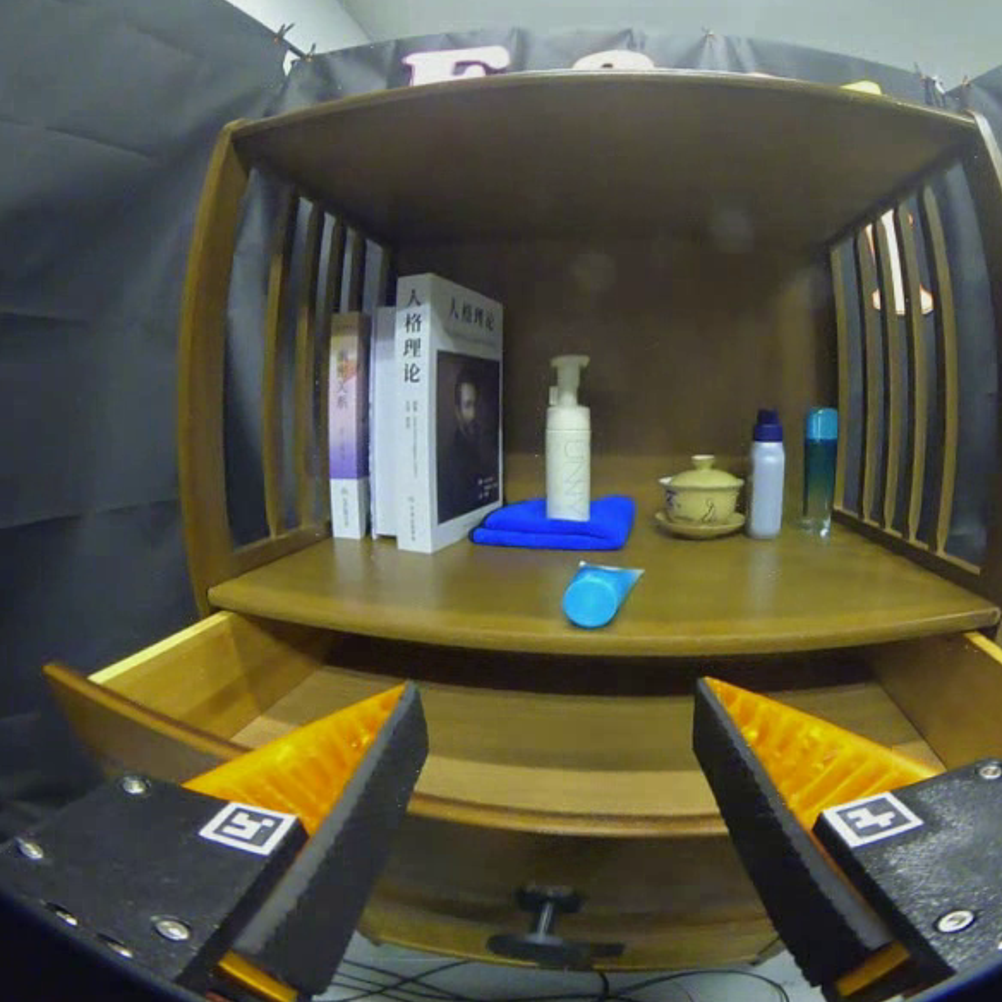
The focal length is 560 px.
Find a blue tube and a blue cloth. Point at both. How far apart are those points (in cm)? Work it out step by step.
Blue tube: at (599, 584), depth ≈ 30.7 cm
Blue cloth: at (515, 529), depth ≈ 51.3 cm
Gap across the image ≈ 5.9 cm
Depth gap = 51.3 - 30.7 = 20.6 cm
Straight-line distance = √(gap across the image² + depth gap²) = √(5.9² + 20.6²) = 21.4 cm
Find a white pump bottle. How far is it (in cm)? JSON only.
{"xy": [570, 417], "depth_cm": 54.7}
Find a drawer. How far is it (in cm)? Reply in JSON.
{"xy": [561, 795], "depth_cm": 27.6}
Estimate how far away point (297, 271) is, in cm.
45.7
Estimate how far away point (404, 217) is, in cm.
54.2
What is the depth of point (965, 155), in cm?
25.5
